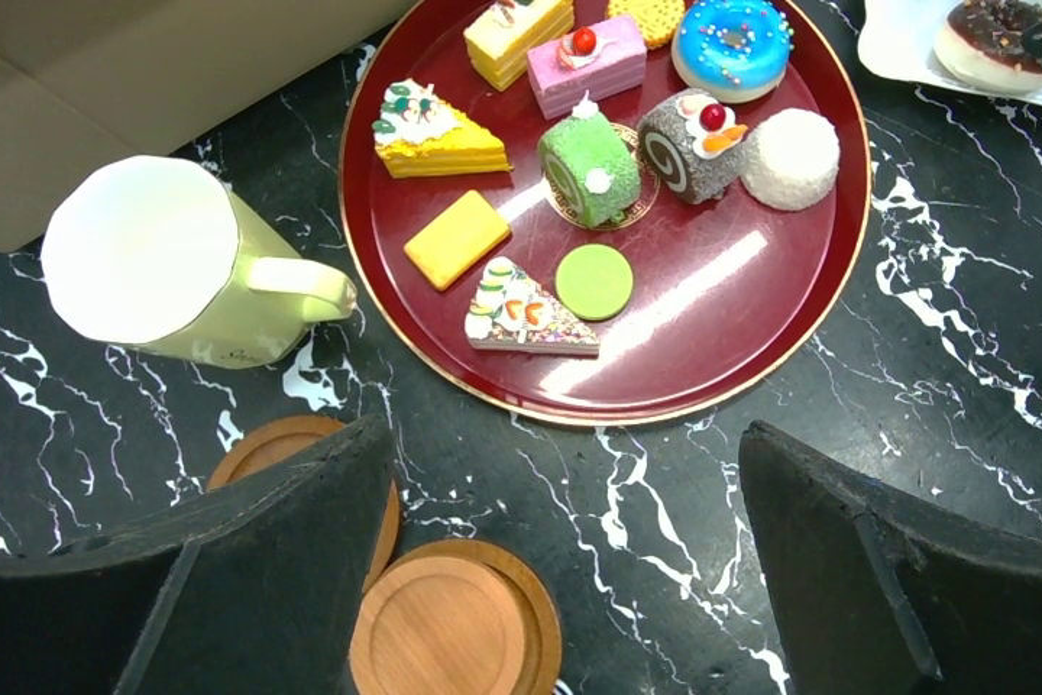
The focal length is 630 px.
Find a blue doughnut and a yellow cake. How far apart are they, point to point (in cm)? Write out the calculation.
Blue doughnut: pixel (731, 47), depth ~ 35.6 cm
Yellow cake: pixel (433, 144), depth ~ 34.7 cm
Offset across the image ~ 17.9 cm
Depth offset = 35.6 - 34.7 = 0.9 cm
Straight-line distance = sqrt(offset across the image**2 + depth offset**2) = sqrt(17.9**2 + 0.9**2) = 17.9 cm
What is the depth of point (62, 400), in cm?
36.1
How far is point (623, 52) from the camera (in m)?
0.352
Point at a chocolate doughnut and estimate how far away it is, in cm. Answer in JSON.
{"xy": [979, 49], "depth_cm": 35.7}
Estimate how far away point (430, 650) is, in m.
0.317
